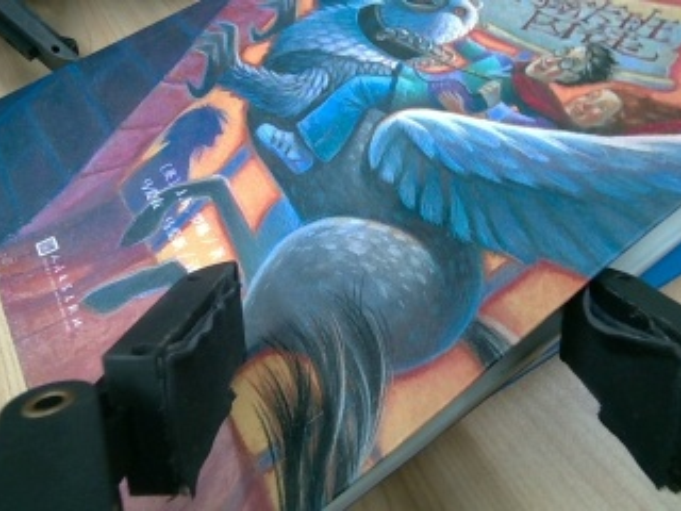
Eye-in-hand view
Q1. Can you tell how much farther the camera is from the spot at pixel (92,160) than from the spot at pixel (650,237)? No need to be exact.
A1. 2 inches

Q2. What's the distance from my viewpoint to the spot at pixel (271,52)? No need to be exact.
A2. 6 inches

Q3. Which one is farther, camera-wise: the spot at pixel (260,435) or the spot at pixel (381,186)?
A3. The spot at pixel (381,186)

